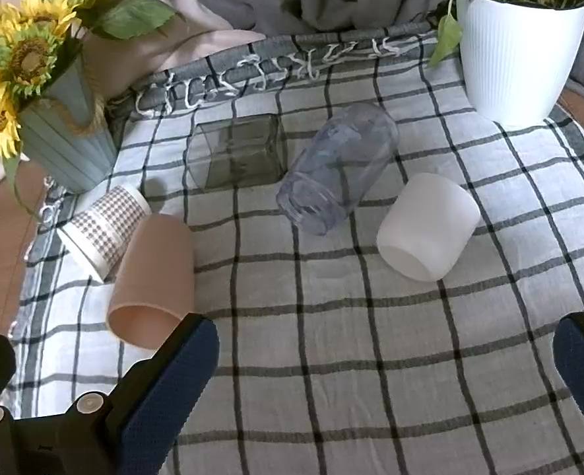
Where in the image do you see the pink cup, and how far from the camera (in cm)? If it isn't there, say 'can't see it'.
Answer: (152, 281), 30.4 centimeters
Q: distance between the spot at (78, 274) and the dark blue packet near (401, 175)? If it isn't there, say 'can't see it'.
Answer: can't see it
